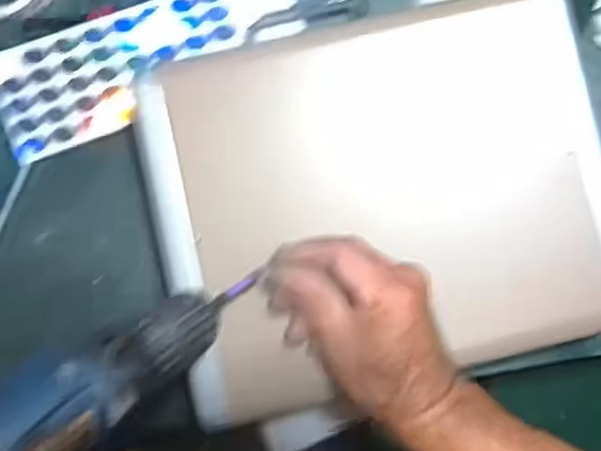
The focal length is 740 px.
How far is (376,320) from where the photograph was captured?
0.446 meters

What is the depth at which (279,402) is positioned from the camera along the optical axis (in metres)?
0.567

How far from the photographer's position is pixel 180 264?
53.1cm

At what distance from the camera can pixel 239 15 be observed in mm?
647

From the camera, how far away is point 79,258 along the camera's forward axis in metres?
0.693

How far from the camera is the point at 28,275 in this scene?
69.9cm

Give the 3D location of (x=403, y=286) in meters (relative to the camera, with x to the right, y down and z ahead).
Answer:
(0.063, 0.035, 0.445)

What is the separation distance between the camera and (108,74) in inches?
26.18

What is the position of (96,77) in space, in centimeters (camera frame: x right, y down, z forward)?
(-17.4, -13.1, 66.7)

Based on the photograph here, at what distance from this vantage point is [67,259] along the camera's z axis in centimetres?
69.5

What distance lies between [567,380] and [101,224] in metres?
1.289

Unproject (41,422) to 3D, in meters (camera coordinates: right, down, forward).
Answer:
(-0.114, 0.086, 0.373)

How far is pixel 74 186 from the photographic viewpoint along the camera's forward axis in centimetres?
68.8
